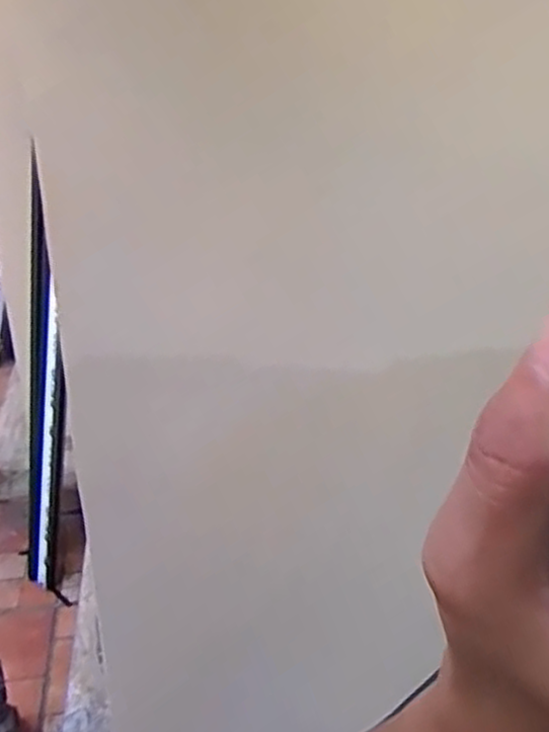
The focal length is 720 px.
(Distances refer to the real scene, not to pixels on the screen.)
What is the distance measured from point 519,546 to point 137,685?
1.256m

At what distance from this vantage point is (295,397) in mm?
1230

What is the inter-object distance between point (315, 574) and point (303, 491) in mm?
140

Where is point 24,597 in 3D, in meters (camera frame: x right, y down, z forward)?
(-0.594, 0.552, 1.783)

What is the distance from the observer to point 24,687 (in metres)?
1.587

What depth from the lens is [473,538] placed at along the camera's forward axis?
153 mm

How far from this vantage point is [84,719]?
135.6 cm

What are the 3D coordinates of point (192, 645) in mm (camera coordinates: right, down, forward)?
(-137, 474, 1261)

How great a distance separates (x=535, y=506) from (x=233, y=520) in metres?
1.141

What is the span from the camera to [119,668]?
126.0 centimetres

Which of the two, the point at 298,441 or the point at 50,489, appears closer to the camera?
the point at 298,441

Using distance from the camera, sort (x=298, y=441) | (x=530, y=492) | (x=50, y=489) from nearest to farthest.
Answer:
(x=530, y=492), (x=298, y=441), (x=50, y=489)

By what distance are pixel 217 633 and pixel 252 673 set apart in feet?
0.293

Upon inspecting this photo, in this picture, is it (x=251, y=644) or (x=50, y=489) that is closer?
(x=251, y=644)

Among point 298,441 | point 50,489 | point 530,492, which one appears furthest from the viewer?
point 50,489

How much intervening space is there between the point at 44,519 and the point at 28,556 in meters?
0.118

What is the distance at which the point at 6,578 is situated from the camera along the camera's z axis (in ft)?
5.989

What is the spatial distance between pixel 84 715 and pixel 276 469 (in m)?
0.584

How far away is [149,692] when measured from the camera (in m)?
1.264

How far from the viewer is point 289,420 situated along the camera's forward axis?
1231 millimetres

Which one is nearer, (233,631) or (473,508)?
(473,508)

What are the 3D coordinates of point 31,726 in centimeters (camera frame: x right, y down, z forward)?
(-48.5, 72.2, 151.3)

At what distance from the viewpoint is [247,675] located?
125.3 centimetres
